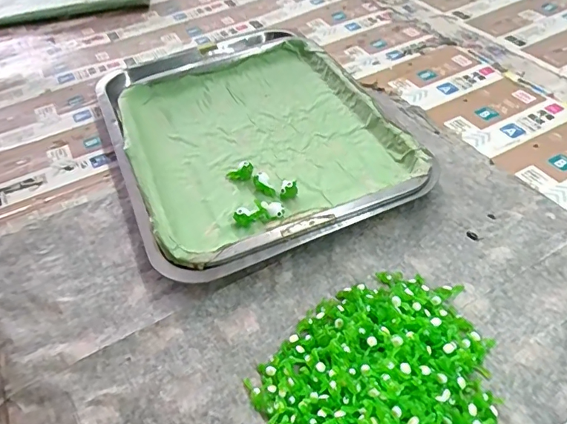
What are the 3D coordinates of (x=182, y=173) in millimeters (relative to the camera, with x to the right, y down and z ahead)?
(-95, -37, 441)

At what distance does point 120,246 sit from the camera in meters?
0.403

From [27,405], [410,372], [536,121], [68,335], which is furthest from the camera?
[536,121]

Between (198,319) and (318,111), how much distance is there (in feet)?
0.848

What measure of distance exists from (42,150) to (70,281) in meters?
0.198

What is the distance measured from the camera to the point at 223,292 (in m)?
0.363

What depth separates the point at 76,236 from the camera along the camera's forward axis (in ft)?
1.354

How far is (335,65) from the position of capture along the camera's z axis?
1.728 feet

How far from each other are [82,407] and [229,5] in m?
0.613

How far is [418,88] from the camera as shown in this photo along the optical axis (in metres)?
0.542

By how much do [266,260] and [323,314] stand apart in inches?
2.63

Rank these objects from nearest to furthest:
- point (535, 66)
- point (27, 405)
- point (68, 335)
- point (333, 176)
point (27, 405) → point (68, 335) → point (333, 176) → point (535, 66)

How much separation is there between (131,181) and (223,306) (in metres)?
0.159

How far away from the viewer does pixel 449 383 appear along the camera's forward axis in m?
0.292

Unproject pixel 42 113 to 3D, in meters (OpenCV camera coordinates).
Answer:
(-0.289, -0.119, 0.562)

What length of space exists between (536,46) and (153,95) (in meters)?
0.474

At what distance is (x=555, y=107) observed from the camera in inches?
19.50

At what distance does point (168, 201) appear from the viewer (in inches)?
15.73

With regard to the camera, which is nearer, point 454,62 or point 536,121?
point 536,121

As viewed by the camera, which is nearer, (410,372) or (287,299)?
(410,372)

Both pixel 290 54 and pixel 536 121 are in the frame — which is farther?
pixel 290 54

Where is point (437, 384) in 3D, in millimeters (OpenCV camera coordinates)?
(95, 106, 288)

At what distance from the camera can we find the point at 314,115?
1.621 feet
